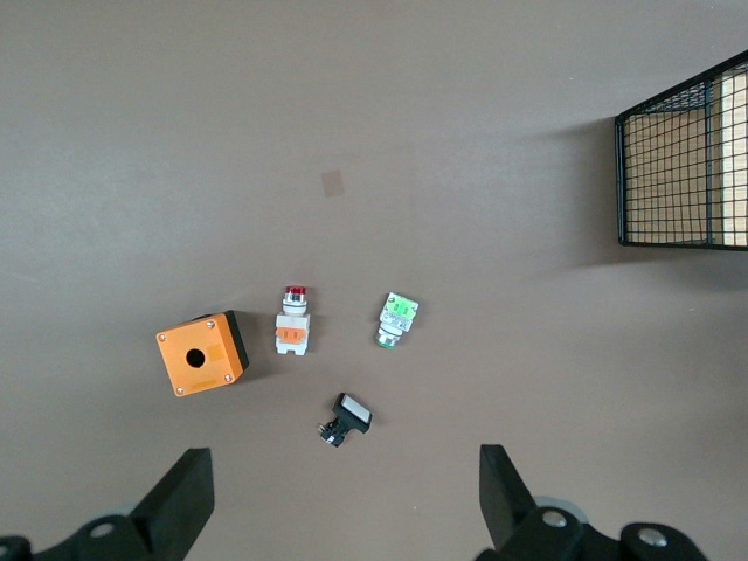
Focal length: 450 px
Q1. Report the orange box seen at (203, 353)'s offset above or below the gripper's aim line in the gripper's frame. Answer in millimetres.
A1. 46 millimetres down

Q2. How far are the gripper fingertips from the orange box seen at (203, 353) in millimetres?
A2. 401 millimetres

